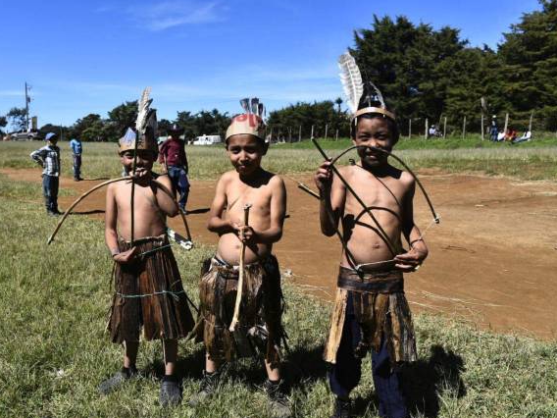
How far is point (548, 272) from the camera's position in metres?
5.96

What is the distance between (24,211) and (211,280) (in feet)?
28.2

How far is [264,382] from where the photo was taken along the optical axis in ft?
10.7

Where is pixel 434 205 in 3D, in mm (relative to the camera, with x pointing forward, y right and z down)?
(11192, 3479, -76)

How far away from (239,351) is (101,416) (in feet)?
2.77

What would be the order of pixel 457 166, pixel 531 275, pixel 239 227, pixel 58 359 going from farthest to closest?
pixel 457 166 → pixel 531 275 → pixel 58 359 → pixel 239 227

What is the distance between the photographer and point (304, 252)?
22.8ft

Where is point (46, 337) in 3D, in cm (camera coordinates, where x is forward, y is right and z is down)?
(378, -176, 97)

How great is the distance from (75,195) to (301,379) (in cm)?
1178

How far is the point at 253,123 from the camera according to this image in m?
2.81

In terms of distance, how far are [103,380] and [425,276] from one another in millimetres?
3871

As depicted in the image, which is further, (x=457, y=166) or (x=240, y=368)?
(x=457, y=166)

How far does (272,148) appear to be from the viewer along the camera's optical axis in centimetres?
4576

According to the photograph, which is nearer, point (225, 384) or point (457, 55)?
point (225, 384)

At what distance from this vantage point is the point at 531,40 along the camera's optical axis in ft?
128

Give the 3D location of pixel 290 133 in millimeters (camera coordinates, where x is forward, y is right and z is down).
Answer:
(61999, 1508, -9259)

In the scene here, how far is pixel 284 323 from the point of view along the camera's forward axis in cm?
412

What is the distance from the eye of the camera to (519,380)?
3194 mm

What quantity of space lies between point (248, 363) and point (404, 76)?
45141mm

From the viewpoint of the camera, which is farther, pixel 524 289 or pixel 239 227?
pixel 524 289

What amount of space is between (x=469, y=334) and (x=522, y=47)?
137 ft

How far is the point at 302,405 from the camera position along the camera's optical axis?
2965 millimetres

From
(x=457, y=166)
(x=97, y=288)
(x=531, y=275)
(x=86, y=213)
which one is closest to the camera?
(x=97, y=288)
